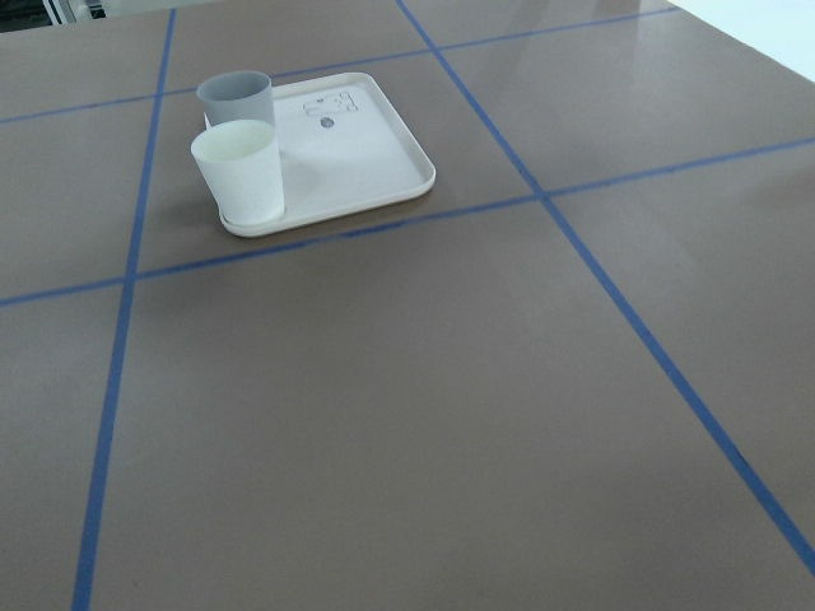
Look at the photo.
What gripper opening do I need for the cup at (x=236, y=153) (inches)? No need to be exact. ~3 inches
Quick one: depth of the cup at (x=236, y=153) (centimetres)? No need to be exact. ~56 centimetres
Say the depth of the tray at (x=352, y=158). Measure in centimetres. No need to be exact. ~66 centimetres
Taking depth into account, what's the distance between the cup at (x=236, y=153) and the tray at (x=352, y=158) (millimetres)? ~143 millimetres
